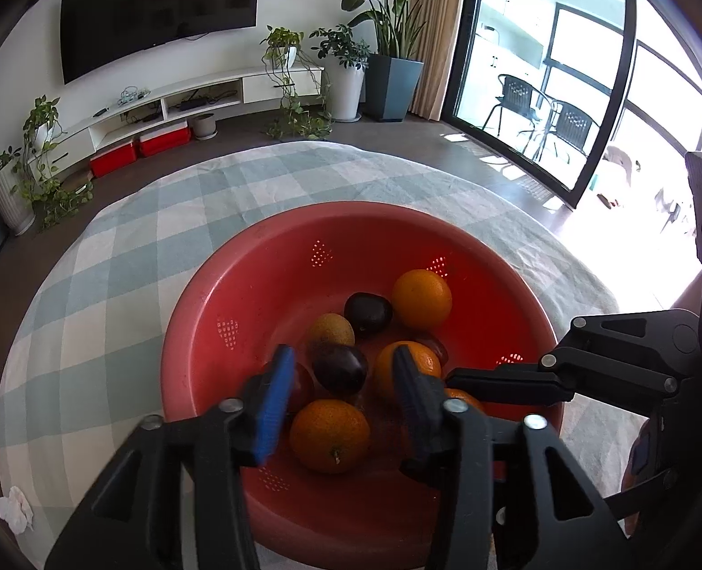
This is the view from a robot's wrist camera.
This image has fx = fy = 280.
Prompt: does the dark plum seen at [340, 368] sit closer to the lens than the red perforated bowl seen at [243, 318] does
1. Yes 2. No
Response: 1.

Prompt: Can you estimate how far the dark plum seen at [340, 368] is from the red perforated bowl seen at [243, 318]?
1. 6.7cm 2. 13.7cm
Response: 1.

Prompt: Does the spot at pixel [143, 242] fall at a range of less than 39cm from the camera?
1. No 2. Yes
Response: 2.

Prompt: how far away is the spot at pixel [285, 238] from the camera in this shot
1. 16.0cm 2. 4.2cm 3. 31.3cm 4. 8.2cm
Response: 1.

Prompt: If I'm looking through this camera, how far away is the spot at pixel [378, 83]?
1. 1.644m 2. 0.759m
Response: 1.

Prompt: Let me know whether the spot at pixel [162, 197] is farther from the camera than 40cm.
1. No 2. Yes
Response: 1.

